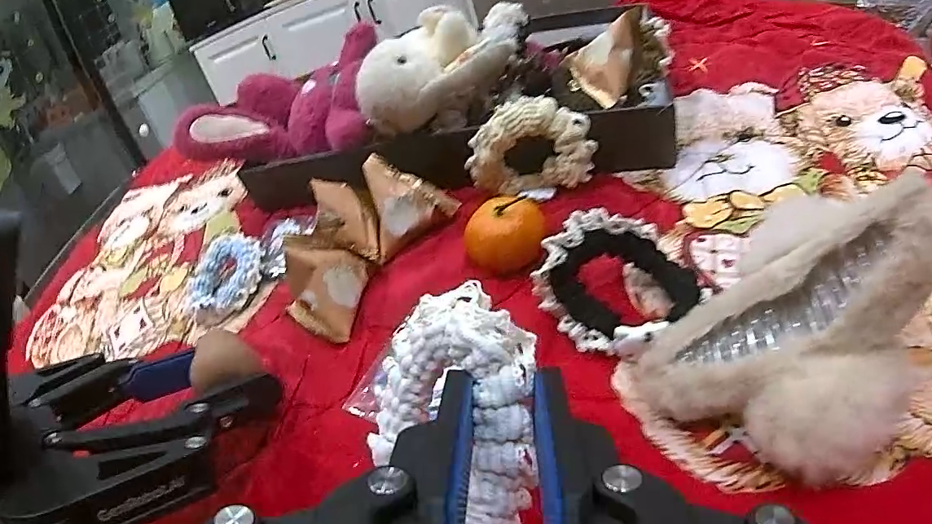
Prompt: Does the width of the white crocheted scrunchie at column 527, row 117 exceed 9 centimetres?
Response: no

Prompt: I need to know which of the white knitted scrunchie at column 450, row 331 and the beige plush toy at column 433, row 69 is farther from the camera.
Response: the beige plush toy

